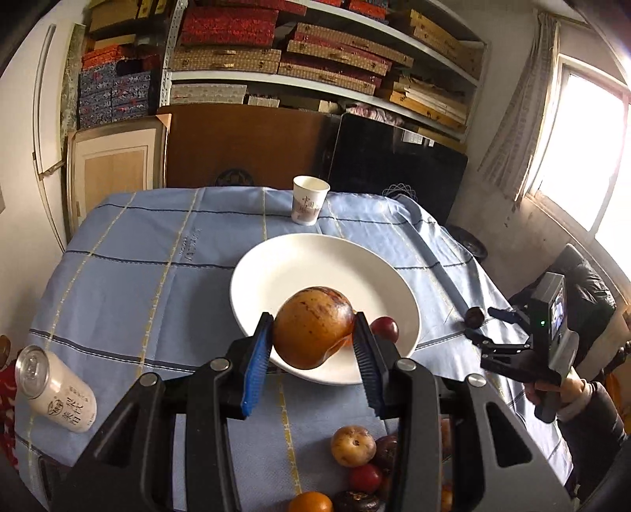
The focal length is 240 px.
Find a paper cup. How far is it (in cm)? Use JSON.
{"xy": [310, 191], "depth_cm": 43.6}
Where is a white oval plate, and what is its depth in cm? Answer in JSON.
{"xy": [288, 264], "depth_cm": 36.7}
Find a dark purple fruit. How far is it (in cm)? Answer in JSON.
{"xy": [384, 457], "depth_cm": 16.7}
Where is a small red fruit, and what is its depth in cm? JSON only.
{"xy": [384, 326], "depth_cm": 27.3}
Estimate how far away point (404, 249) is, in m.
0.504
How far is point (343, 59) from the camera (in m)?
0.897
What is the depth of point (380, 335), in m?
0.269
